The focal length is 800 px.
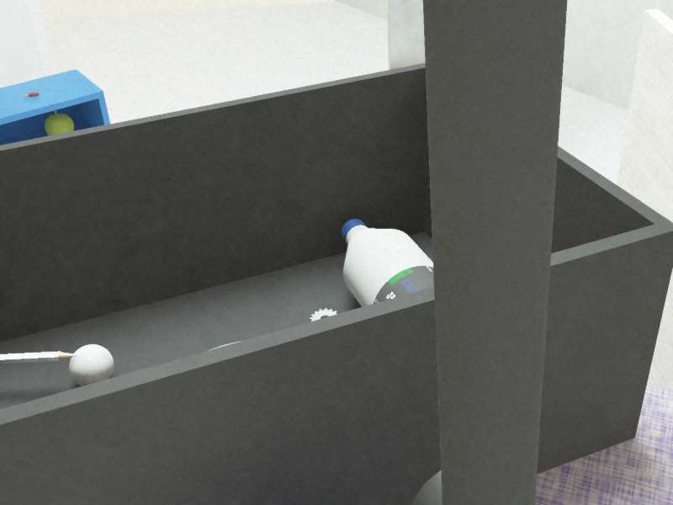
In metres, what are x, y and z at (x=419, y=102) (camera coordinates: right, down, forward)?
(0.095, -0.172, 0.913)

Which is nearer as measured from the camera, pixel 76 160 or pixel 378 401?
pixel 378 401

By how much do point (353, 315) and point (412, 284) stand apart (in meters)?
0.26

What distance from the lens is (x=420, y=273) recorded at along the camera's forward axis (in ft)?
2.57

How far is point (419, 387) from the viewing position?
1.882 feet

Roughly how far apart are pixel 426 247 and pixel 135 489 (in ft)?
1.79

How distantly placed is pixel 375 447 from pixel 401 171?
43.8 cm

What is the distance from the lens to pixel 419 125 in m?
0.93

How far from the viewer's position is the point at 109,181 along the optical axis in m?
0.82

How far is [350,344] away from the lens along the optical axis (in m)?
0.53

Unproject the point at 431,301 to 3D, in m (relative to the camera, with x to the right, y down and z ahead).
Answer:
(0.064, 0.033, 0.535)

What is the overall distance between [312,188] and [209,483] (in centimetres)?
44.3

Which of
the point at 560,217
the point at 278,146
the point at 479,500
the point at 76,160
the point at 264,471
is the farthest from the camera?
the point at 278,146

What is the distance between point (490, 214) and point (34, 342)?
0.68 m

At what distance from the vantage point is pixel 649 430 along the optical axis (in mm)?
720

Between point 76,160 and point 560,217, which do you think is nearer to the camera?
point 560,217

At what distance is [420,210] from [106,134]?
393 millimetres

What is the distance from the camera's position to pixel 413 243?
847 mm

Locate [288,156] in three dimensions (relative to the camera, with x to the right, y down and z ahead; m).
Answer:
(-0.053, -0.106, 0.885)

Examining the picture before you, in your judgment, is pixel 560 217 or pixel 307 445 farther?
pixel 560 217

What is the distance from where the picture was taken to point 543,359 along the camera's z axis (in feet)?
1.29

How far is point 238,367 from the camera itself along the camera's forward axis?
501mm

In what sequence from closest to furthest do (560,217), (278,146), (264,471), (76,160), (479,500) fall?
(479,500), (264,471), (560,217), (76,160), (278,146)
